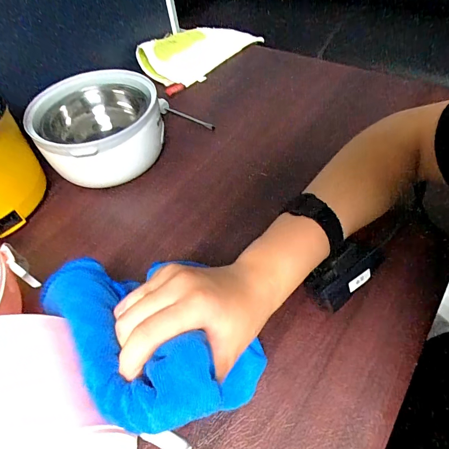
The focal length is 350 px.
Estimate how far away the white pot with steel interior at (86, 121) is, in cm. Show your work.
Endpoints: (23, 126), (165, 127)
Physical size ~ 19.6 cm
Size in the image = sqrt((165 - 23)**2 + (127 - 126)**2) = 142 px
Depth = focal length * physical size / size in the image = 350 * 19.6 / 142 = 48.3 cm
